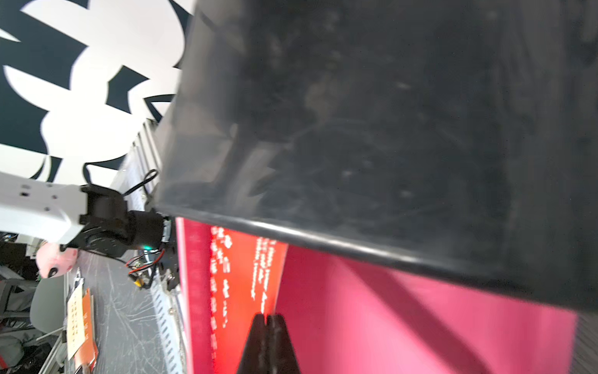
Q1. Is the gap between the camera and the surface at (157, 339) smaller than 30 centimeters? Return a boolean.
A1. false

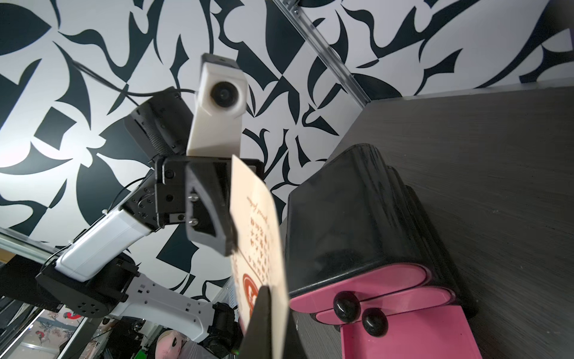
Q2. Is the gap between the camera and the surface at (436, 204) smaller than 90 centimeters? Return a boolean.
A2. true

